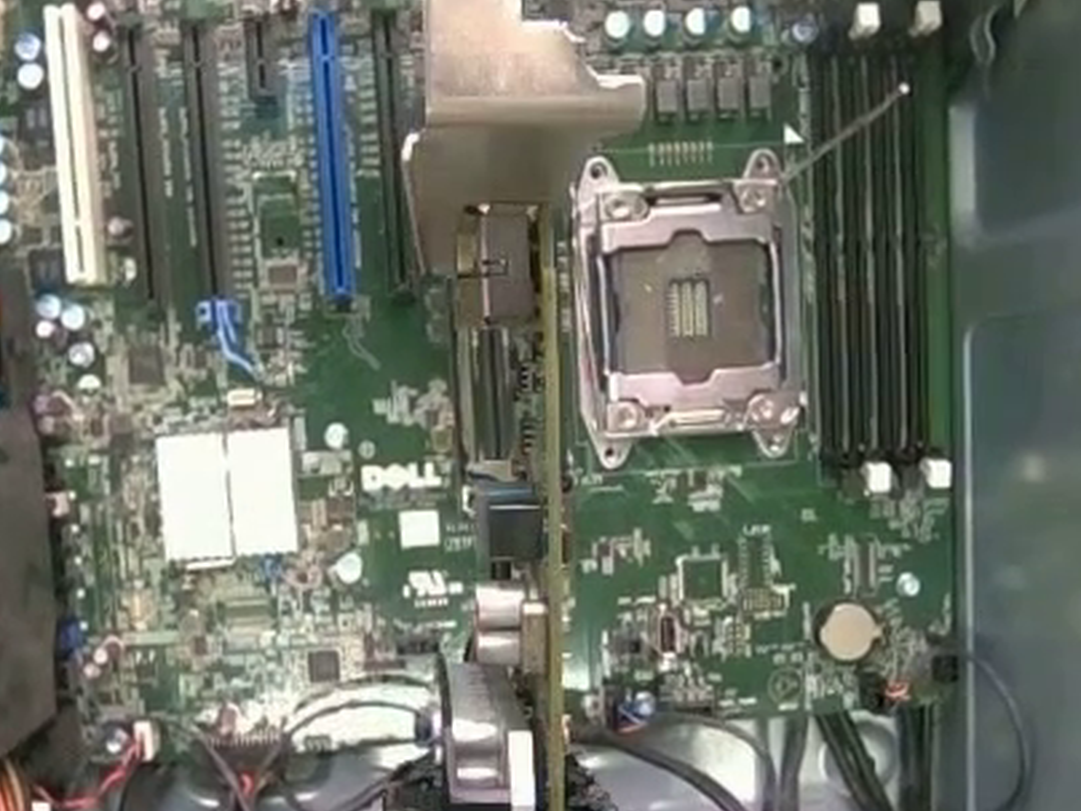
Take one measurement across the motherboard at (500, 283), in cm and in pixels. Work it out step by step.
True size ~ 30.5 cm
Endpoints: (30, 304), (944, 264)
Size in pixels = sqrt((944 - 30)**2 + (304 - 264)**2) = 915 px
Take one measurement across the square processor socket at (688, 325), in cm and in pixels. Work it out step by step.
True size ~ 8.3 cm
Endpoints: (681, 184), (694, 433)
Size in pixels = sqrt((694 - 681)**2 + (433 - 184)**2) = 249 px
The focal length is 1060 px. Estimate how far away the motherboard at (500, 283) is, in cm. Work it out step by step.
Distance = focal length * true size / size in pixels = 1060 * 30.5 / 915 = 35.3 cm
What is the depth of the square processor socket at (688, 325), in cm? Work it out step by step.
Distance = focal length * true size / size in pixels = 1060 * 8.3 / 249 = 35.3 cm
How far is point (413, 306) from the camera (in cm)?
35.2
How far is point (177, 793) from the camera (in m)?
0.367
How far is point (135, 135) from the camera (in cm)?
34.1
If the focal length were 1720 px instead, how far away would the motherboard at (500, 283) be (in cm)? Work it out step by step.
Distance = focal length * true size / size in pixels = 1720 * 30.5 / 915 = 57.3 cm
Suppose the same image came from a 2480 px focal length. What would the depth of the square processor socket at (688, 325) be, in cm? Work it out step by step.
Distance = focal length * true size / size in pixels = 2480 * 8.3 / 249 = 82.7 cm
